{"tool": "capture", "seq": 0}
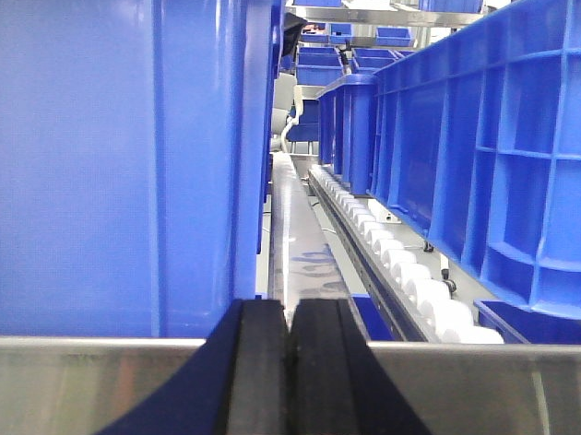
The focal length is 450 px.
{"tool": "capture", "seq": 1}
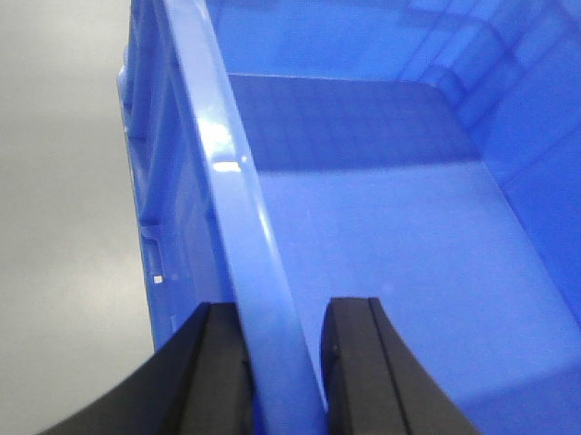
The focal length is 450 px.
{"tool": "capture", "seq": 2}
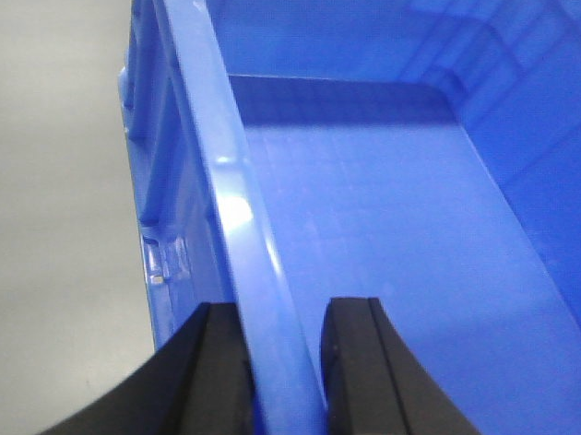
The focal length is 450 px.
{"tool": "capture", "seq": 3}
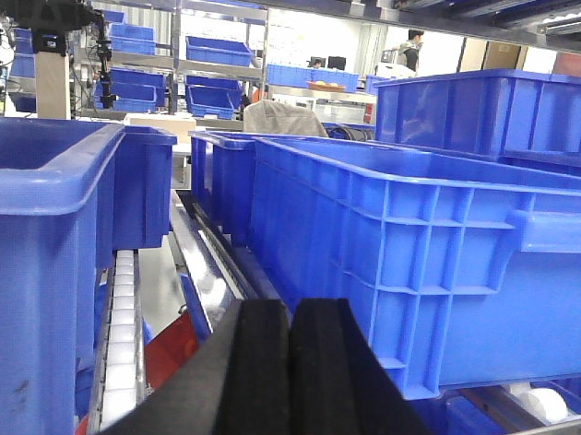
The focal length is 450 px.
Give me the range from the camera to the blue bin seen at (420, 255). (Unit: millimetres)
318 millimeters
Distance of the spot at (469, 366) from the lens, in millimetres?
372 millimeters
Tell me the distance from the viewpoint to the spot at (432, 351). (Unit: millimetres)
348 millimeters
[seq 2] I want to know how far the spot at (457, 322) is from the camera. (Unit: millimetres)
327 millimeters
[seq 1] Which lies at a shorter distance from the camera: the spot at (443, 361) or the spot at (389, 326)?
The spot at (389, 326)
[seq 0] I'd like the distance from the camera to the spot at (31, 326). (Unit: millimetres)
209 millimeters
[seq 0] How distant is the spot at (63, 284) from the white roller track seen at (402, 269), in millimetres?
255 millimeters
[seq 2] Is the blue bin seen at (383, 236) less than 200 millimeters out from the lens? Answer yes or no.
No
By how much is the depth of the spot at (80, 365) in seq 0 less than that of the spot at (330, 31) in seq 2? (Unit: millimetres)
166 millimeters
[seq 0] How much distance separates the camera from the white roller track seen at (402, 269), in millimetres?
372 millimeters
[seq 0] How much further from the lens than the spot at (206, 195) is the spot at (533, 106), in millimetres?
42 millimeters
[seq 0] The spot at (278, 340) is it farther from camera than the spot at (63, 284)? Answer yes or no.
No
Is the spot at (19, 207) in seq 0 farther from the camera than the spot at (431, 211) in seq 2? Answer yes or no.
No
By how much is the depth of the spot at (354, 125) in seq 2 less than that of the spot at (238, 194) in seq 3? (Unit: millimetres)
293 millimeters
